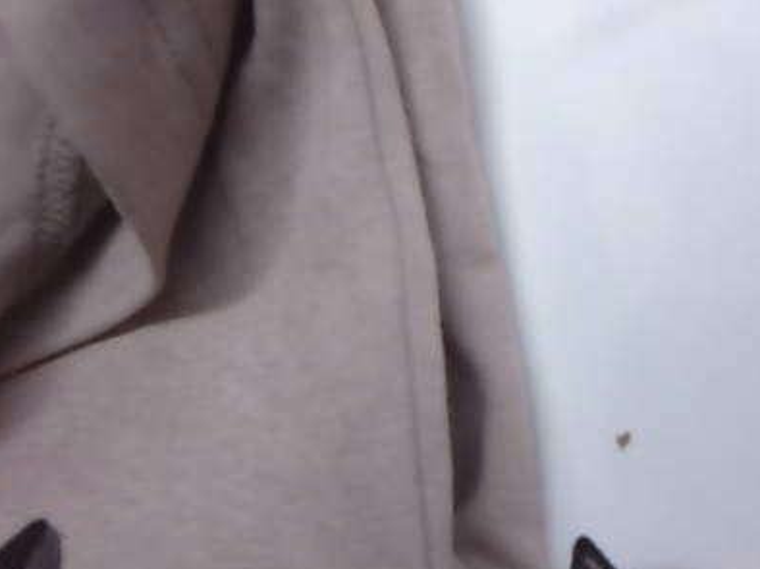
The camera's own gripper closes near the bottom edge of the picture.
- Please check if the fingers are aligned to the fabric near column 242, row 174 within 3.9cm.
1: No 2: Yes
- 2
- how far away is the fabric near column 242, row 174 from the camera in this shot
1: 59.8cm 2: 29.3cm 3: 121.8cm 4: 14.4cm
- 4
